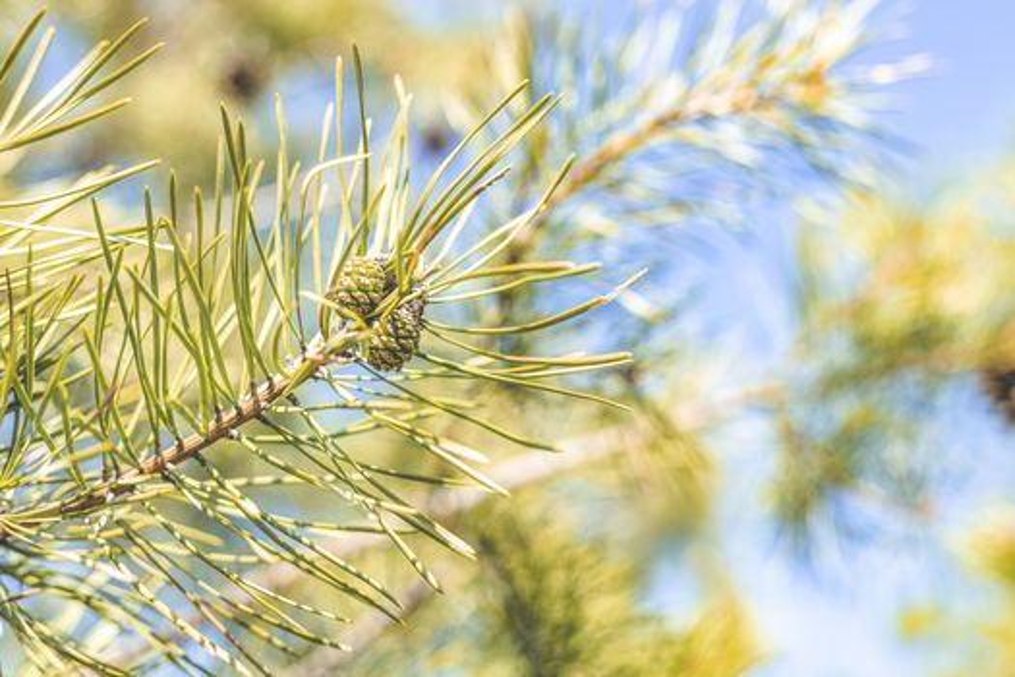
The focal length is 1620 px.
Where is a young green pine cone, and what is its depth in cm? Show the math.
Location: (397, 337)
Edges: (376, 368), (422, 298)
Apparent span = sqrt((422 - 376)**2 + (368 - 298)**2) = 84 px
Real span ~ 1.5 cm
Distance = focal length * real span / apparent span = 1620 * 1.5 / 84 = 28.9 cm
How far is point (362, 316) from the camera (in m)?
0.29
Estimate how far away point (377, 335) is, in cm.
29.0
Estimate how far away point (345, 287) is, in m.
0.29
